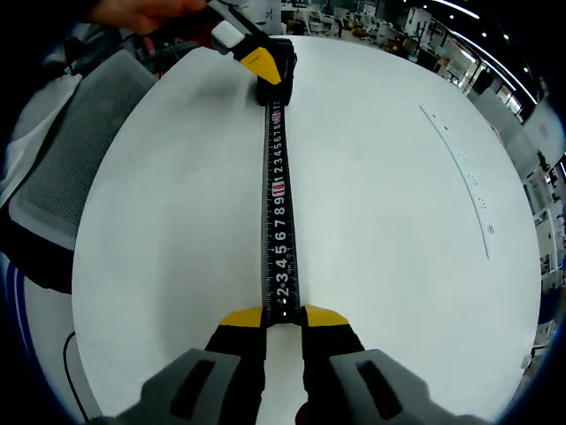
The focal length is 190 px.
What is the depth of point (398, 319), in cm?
12.4
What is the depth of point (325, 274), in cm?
13.9
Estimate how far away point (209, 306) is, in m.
0.126
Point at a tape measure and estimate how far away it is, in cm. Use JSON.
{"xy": [279, 274], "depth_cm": 12.3}
